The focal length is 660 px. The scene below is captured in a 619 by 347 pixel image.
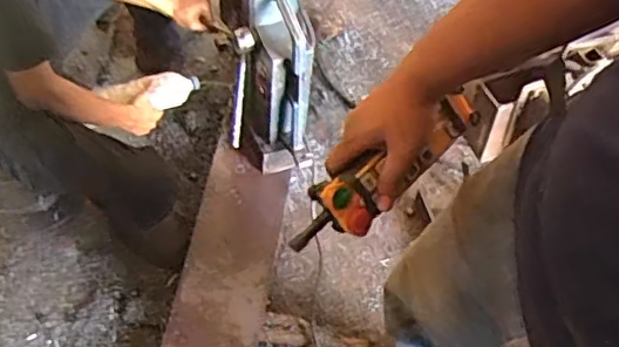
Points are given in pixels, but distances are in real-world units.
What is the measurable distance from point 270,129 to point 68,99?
1.468 ft

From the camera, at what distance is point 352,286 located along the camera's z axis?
60.68 inches

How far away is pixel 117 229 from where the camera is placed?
1.59 metres

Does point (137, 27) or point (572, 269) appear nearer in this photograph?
point (572, 269)

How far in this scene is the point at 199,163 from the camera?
174.8 cm

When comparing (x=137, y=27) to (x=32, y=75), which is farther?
(x=137, y=27)

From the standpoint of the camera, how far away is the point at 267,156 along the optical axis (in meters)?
1.55

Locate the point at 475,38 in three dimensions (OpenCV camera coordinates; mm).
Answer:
(140, -114, 557)

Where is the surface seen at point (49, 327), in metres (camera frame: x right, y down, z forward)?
(-0.584, 0.347, 1.483)

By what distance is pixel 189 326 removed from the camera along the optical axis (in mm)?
1382

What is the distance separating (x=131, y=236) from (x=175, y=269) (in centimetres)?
13.4

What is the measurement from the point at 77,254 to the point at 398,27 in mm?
1163

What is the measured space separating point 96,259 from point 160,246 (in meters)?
0.15

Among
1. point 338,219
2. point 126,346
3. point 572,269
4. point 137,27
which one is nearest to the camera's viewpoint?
point 572,269

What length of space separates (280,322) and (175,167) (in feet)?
1.73

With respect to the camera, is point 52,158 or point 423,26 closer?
point 52,158

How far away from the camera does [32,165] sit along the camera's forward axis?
1439mm

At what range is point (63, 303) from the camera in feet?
4.98

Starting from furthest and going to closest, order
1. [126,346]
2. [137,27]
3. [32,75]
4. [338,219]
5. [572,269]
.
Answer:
1. [137,27]
2. [126,346]
3. [32,75]
4. [338,219]
5. [572,269]

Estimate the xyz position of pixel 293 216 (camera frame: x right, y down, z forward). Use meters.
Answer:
(-0.039, 0.106, 1.637)

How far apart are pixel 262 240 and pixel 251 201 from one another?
11.5 cm

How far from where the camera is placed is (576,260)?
14.35 inches

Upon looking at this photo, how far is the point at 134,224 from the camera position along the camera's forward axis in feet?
5.25
